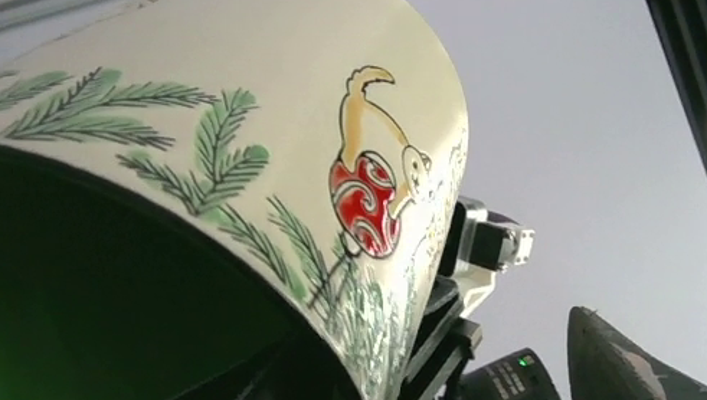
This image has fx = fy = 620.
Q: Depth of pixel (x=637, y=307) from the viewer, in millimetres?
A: 769 millimetres
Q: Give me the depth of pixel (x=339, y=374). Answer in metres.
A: 0.099 metres
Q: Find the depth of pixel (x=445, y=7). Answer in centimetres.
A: 78.4 centimetres
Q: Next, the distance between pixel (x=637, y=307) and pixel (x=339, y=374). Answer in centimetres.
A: 77.7 centimetres
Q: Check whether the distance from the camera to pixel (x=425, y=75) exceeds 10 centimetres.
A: Yep
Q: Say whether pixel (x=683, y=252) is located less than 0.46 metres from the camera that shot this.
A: Nope
